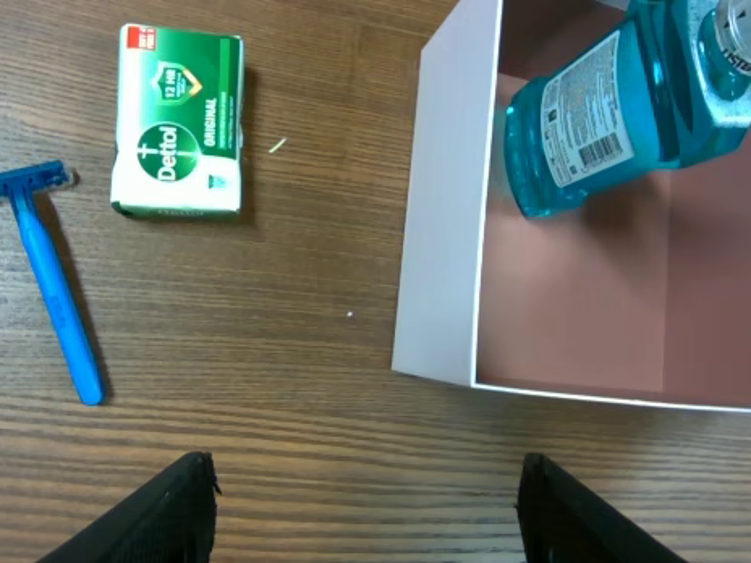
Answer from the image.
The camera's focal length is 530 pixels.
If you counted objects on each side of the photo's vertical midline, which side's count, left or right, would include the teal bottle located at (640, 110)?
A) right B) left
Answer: A
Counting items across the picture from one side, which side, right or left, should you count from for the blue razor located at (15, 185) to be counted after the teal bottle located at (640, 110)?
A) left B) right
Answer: B
